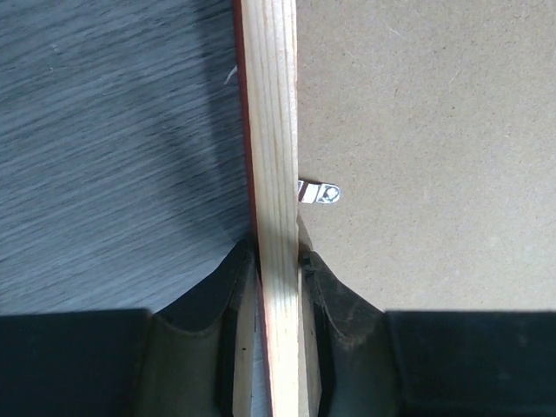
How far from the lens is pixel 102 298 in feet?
0.491

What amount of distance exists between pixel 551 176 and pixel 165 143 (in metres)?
0.173

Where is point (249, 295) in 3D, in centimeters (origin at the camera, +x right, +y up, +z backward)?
(-0.7, -2.2, -9.3)

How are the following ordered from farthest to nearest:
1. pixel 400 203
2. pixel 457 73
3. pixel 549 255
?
pixel 549 255
pixel 400 203
pixel 457 73

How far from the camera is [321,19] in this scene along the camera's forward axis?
0.362 feet

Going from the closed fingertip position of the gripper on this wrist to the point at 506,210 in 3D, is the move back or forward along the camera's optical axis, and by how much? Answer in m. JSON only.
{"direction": "forward", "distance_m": 0.029}

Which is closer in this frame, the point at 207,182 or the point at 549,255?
the point at 207,182

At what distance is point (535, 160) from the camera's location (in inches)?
6.39

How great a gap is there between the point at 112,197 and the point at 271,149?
5.6cm

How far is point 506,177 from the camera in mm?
165

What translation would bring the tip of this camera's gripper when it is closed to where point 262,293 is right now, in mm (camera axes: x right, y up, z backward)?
(-7, -15, -1)

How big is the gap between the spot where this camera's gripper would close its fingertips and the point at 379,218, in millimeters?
47

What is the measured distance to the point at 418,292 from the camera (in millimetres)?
197

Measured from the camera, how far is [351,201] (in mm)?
153

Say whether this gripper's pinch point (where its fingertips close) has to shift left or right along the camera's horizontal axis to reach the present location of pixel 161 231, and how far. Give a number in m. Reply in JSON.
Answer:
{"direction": "left", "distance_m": 0.044}

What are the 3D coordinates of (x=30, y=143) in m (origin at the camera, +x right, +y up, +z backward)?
(-0.072, 0.019, -0.111)

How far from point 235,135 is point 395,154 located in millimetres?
63

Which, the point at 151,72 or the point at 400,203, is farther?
the point at 400,203

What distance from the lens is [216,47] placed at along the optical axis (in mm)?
109

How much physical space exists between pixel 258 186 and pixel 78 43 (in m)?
0.065

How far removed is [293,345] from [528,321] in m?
0.144

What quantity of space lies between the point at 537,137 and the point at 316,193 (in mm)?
99

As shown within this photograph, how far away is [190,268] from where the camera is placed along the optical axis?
0.152 metres

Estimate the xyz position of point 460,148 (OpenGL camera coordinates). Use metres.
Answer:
(0.074, 0.024, -0.149)

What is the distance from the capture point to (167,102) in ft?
0.374

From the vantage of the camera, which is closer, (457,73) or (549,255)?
(457,73)

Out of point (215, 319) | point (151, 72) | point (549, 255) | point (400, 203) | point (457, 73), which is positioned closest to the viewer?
point (215, 319)
